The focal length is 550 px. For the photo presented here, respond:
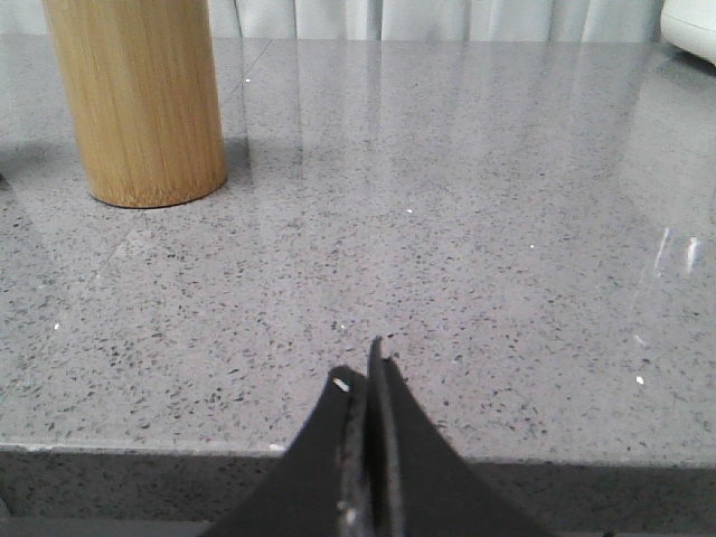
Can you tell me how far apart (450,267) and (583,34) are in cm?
58.2

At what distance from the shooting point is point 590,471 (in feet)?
0.566

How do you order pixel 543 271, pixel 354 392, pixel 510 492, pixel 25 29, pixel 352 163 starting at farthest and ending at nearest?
pixel 25 29 > pixel 352 163 > pixel 543 271 > pixel 510 492 > pixel 354 392

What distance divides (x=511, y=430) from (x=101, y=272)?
191mm

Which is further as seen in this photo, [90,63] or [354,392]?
[90,63]

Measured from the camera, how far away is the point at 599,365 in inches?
8.15

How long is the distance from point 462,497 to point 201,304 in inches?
7.34

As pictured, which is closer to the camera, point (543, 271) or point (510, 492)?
point (510, 492)

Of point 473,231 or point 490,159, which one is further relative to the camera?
point 490,159

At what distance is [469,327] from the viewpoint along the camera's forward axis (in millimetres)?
225

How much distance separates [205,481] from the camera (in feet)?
0.585

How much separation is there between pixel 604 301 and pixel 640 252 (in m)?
0.053

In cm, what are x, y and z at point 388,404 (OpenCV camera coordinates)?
(0.6, 2.5, 9.3)

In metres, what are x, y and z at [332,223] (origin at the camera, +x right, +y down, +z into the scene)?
(-0.012, -0.018, 0.300)

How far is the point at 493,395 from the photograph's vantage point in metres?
0.194

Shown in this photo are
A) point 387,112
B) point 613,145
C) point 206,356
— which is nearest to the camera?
point 206,356

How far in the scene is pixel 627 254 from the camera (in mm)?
274

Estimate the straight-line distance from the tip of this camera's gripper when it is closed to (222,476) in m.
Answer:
0.085

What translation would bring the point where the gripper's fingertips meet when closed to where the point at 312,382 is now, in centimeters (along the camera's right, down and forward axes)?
(-1.8, 1.4, 8.2)

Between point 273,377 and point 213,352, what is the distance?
2.8 centimetres

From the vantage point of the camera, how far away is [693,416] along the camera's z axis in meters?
0.187

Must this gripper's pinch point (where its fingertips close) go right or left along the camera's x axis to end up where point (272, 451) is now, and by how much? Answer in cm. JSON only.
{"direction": "left", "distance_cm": 2.9}

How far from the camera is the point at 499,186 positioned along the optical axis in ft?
1.120

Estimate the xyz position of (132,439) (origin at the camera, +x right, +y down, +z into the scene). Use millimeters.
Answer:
(-71, 59, 177)

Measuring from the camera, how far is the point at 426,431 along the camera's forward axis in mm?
85

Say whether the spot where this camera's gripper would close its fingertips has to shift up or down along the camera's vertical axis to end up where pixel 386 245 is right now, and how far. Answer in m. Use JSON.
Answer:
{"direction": "up", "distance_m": 0.037}

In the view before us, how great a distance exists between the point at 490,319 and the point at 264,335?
0.093 metres
